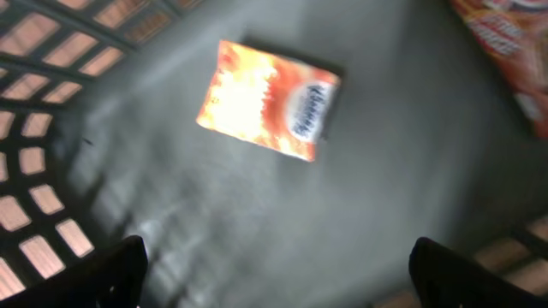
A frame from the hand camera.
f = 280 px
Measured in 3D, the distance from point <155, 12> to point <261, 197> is 13 centimetres.
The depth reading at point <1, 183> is 16 centimetres.
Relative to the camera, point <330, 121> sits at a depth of 19 centimetres.
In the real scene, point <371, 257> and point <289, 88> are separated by 13 centimetres, point to point.
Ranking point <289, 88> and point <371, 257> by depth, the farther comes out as point <371, 257>.
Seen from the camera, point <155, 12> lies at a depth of 15 centimetres.
